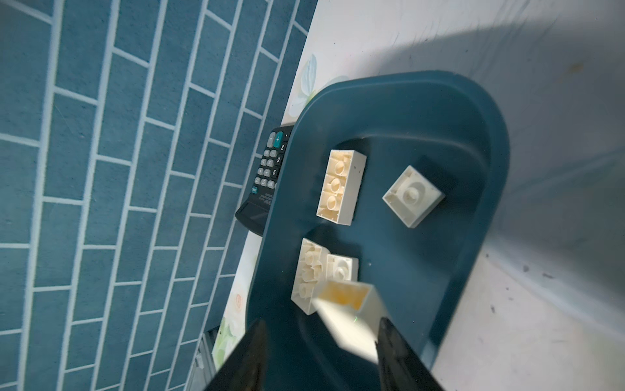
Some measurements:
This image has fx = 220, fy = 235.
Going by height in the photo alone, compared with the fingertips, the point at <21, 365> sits lower.
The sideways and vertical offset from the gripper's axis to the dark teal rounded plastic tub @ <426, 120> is 7.6 cm to the right and 6.7 cm up.
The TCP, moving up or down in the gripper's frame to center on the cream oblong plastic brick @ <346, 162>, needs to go 2.7 cm up.
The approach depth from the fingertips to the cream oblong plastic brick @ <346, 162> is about 13.7 cm.
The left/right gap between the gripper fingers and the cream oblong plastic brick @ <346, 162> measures 2.8 cm to the right.
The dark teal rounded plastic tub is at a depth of 15.1 cm.
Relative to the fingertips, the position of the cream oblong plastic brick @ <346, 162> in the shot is higher.
